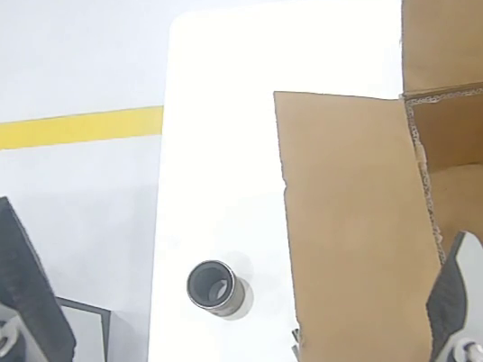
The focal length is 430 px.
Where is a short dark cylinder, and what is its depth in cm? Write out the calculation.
Position in the image: (215, 288)
Edges: (200, 307), (233, 272)
Apparent size = sqrt((233 - 200)^2 + (307 - 272)^2) = 48 px
Real size: about 4.8 cm
Depth = focal length * real size / apparent size = 430 * 4.8 / 48 = 43.0 cm
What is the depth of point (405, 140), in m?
0.366
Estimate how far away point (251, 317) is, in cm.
49.8
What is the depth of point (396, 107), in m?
0.377
